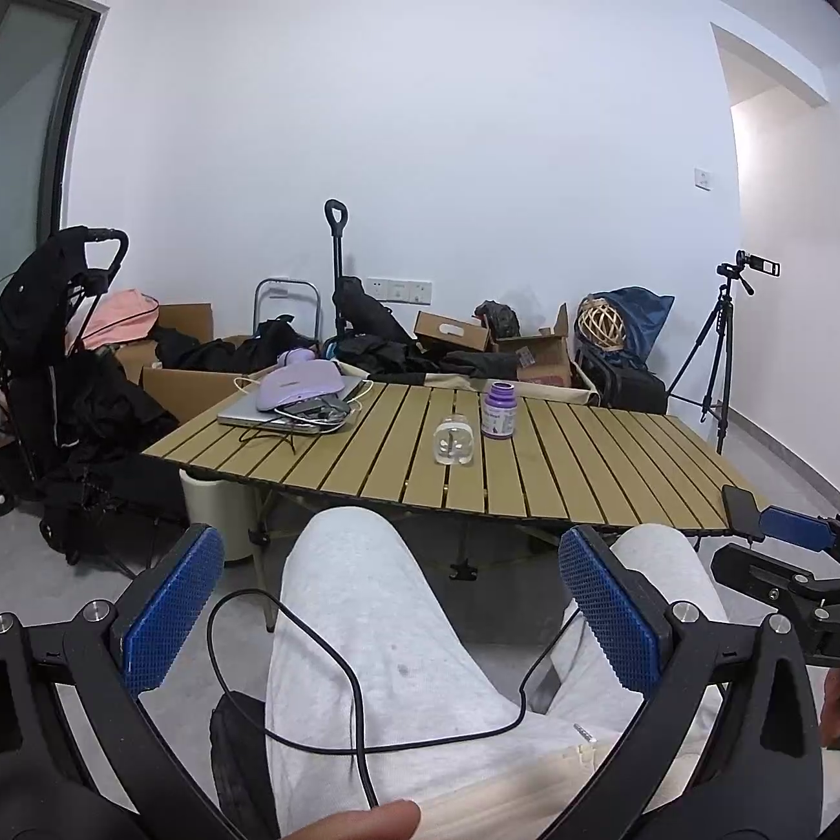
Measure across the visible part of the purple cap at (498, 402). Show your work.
Actual span: about 10.8 cm
Edge pixels: (496, 439), (500, 382)
Span in pixels = sqrt((500 - 496)^2 + (439 - 382)^2) = 57 px
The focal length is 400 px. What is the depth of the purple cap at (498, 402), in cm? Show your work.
Depth = focal length * actual span / span in pixels = 400 * 10.8 / 57 = 75.8 cm
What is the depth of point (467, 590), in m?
1.012
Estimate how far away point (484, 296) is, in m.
1.471
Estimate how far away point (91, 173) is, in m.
1.235
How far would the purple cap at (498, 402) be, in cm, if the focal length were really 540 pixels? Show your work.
Depth = focal length * actual span / span in pixels = 540 * 10.8 / 57 = 102.3 cm
